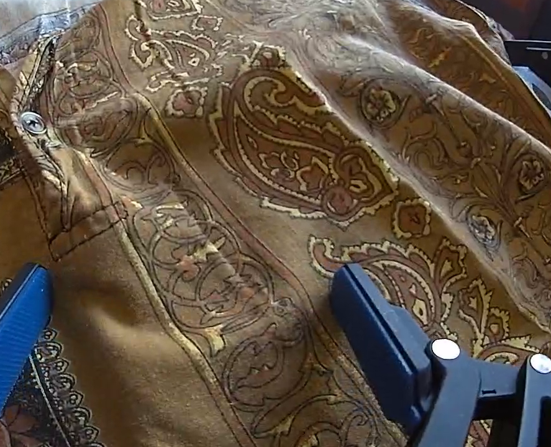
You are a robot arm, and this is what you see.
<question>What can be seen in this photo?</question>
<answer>A patterned brown garment with a button is spread out in front of the gripper's blue-tipped fingers.</answer>
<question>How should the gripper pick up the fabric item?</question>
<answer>Pinch a fold of the cloth gently between the fingers and lift slowly, taking care not to pull on the button.</answer>
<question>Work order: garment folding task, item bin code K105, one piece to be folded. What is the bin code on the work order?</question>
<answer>Bin code K105</answer>
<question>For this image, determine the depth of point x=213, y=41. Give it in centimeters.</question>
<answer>16.4 centimetres</answer>
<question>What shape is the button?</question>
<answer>The button is round.</answer>
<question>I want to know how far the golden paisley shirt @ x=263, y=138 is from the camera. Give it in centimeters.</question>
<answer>14.6 centimetres</answer>
